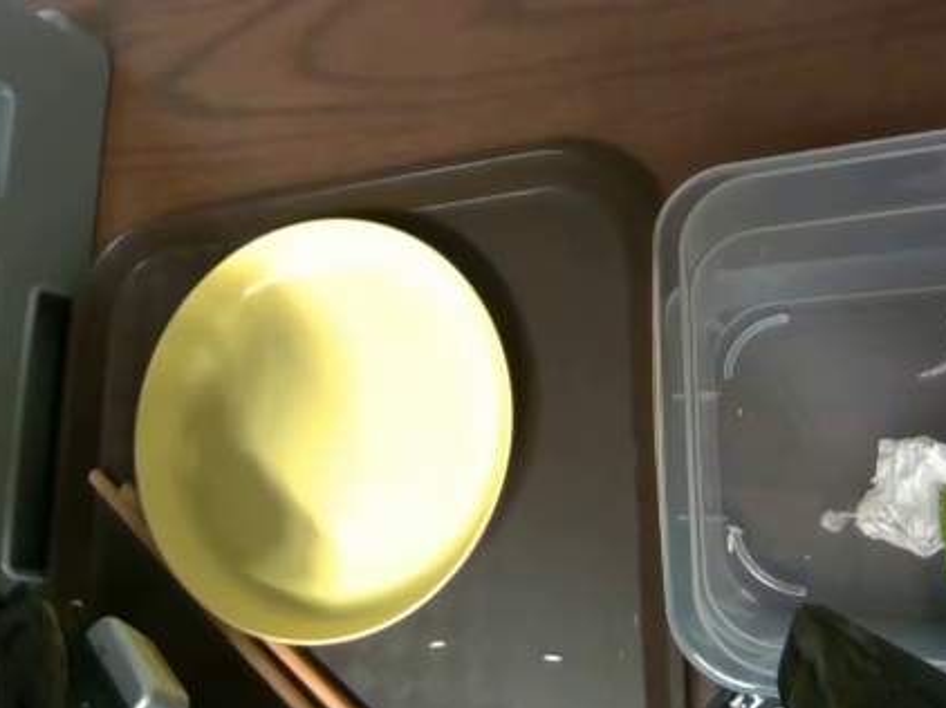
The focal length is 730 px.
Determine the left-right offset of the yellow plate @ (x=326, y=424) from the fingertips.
left by 0.041 metres
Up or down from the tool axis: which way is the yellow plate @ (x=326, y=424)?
down
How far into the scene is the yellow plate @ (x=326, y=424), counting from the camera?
0.334 metres
